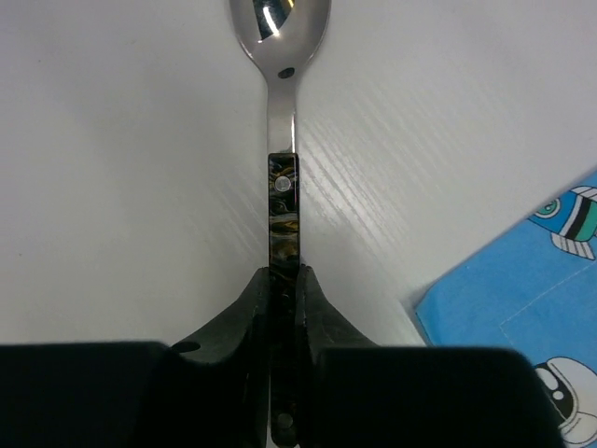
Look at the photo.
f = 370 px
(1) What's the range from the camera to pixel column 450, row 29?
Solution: roughly 15.3 cm
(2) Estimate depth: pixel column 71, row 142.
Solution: roughly 16.1 cm
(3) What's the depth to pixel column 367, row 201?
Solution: roughly 15.2 cm
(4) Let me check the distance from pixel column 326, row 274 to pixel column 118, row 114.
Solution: roughly 11.4 cm
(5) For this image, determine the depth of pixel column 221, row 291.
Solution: roughly 15.4 cm
